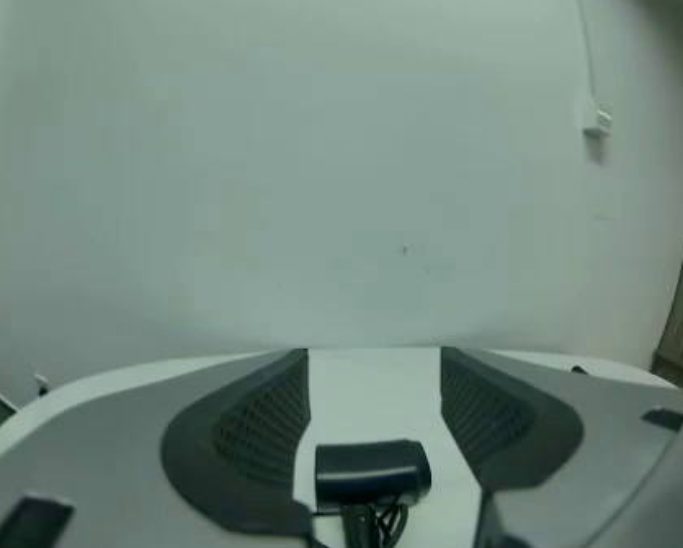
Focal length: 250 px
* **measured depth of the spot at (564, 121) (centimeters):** 37.3
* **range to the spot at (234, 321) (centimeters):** 50.4
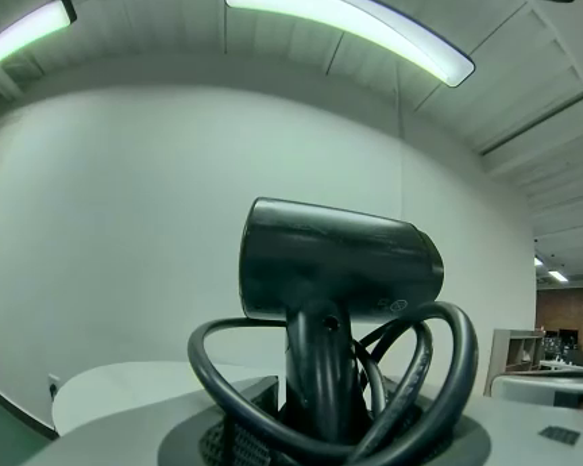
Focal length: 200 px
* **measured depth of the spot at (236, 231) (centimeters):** 91.8
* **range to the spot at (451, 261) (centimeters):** 105.8
